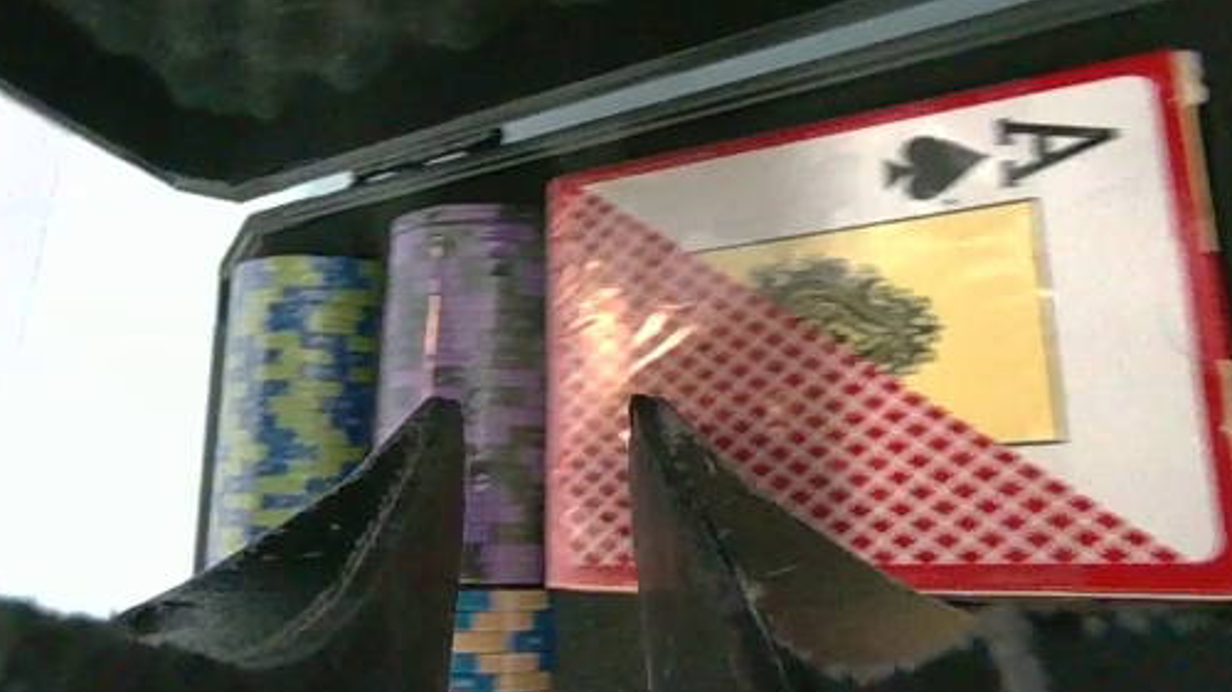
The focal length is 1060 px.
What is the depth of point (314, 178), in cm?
24.0
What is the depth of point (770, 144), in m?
0.156
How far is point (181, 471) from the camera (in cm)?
34.8
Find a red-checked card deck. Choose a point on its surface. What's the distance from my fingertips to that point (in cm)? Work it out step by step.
Where the fingertips would meet: at (544, 422), depth ≈ 14.9 cm
Red-checked card deck: at (905, 289), depth ≈ 14.0 cm
Ahead = object depth - fingertip depth = 14.0 - 14.9 = -0.9 cm
Right of the fingertips ≈ 4.8 cm
Down from the fingertips ≈ -1.8 cm
Total distance = √(ahead² + right² + down²) = √((-0.9)² + 4.8² + (-1.8)²) = 5.2 cm
